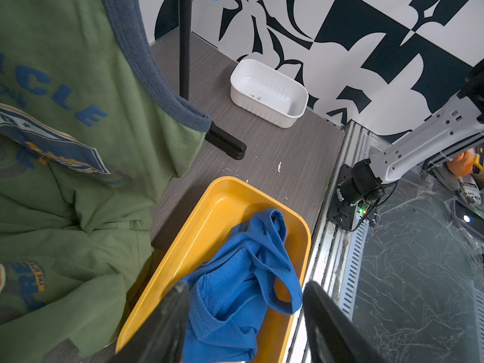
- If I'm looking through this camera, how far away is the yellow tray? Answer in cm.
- approx. 50.3 cm
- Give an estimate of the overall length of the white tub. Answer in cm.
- approx. 25.8 cm
